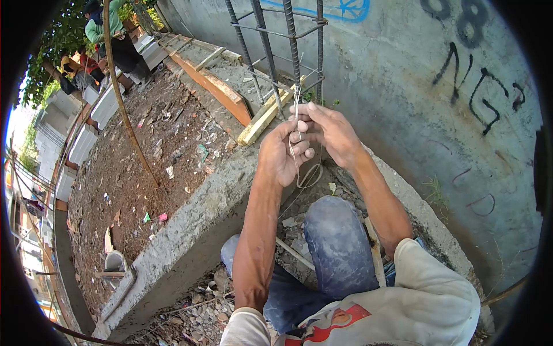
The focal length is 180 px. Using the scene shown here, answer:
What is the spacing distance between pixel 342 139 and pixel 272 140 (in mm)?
120

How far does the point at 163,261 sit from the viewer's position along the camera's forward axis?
448 millimetres

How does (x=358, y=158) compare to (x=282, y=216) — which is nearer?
(x=358, y=158)

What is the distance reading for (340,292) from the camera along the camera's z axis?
374 millimetres

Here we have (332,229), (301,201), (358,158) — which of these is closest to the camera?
(358,158)

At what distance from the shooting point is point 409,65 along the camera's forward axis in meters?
0.62

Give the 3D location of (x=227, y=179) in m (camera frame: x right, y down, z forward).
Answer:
(-0.150, 0.022, 0.516)

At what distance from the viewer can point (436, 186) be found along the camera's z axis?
30.61 inches

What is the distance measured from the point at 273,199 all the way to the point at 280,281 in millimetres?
305

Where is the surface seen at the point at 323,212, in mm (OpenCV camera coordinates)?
(99, 86, 363)

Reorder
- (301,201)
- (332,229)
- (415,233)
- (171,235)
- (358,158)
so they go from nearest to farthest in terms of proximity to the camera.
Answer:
(358,158) → (332,229) → (171,235) → (415,233) → (301,201)

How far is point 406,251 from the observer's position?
0.818ft

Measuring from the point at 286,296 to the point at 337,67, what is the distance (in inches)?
53.49

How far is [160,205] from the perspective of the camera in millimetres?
888

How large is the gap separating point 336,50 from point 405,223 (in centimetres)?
114.3

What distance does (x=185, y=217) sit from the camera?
489 mm

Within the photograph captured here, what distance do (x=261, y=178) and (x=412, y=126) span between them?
1106mm

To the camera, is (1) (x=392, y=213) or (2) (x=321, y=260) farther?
(2) (x=321, y=260)

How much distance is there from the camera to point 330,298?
1.241ft

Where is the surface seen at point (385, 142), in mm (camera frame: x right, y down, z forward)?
(870, -241, 1234)

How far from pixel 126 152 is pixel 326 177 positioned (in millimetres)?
1572

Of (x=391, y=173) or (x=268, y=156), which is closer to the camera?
(x=268, y=156)

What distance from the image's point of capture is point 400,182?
0.55 m
